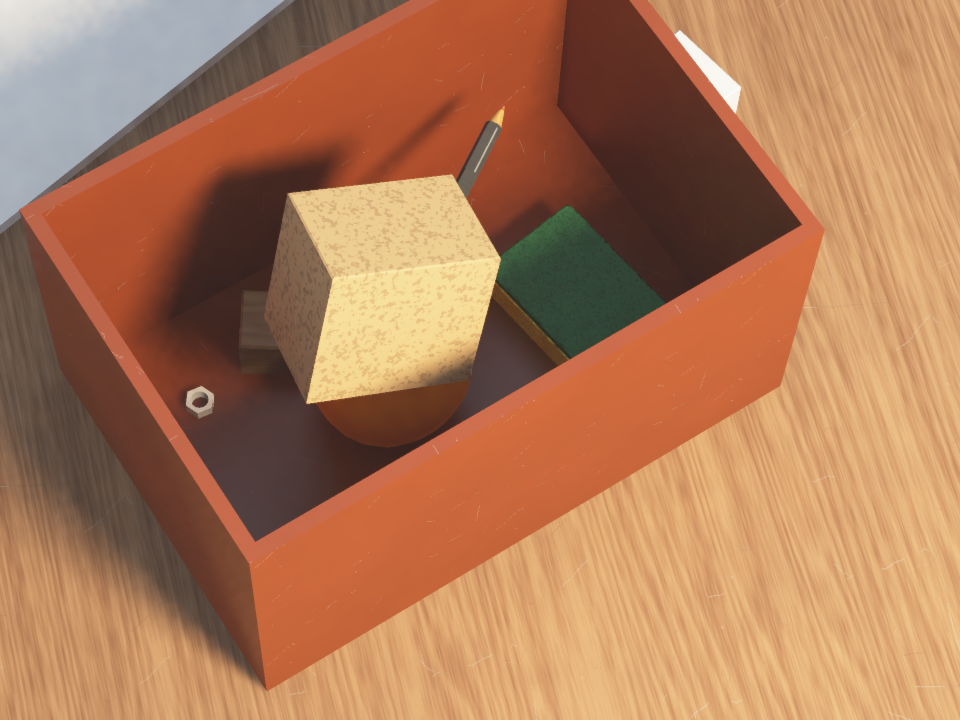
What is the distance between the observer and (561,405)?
129.3 centimetres

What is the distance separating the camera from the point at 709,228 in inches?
55.56

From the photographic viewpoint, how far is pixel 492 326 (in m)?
1.464

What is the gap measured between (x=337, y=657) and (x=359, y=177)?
24.2 centimetres

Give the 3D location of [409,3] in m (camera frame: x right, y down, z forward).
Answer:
(-0.033, -0.165, 1.348)

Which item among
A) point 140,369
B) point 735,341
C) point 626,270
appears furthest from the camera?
point 626,270

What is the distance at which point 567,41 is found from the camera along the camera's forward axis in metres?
1.455

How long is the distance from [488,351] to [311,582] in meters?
0.210

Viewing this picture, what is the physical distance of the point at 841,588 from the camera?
55.61 inches

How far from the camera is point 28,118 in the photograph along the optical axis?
4.930ft

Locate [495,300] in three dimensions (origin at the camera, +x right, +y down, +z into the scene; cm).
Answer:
(0.8, -3.0, 146.8)

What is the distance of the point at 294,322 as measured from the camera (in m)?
1.314

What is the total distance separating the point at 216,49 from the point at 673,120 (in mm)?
275

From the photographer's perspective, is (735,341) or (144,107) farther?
(144,107)

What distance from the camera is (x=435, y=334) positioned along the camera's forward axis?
4.315 feet

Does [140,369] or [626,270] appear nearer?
[140,369]

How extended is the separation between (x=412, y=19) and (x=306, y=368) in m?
0.173
